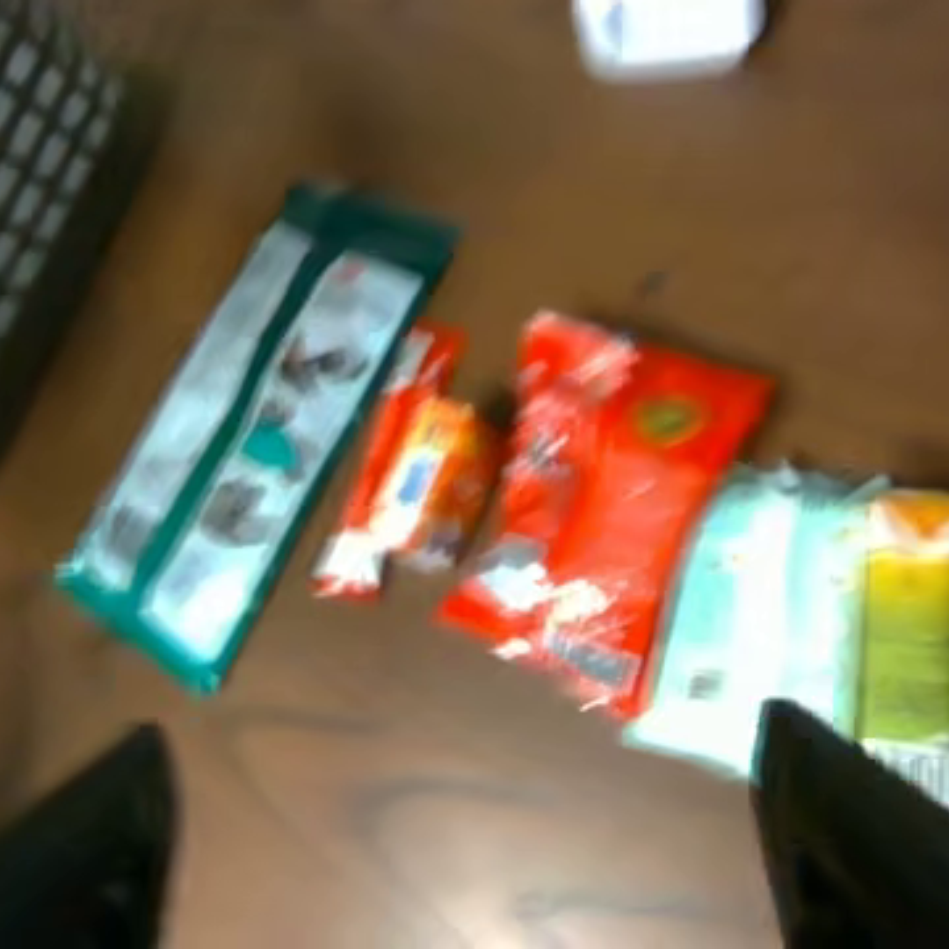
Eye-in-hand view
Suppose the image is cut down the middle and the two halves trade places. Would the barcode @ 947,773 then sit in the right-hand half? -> no
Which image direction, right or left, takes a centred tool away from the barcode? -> left
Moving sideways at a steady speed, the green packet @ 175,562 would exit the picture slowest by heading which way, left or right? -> right
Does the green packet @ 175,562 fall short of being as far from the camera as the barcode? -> no
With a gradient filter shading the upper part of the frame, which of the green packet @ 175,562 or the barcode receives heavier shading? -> the green packet
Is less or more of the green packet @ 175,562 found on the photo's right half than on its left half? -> less
